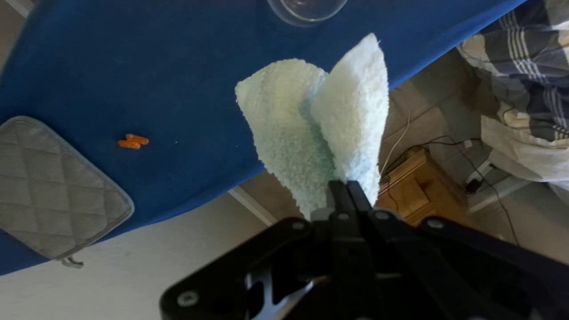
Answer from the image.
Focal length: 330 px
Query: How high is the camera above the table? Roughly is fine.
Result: 44 centimeters
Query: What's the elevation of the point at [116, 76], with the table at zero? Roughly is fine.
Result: 0 centimeters
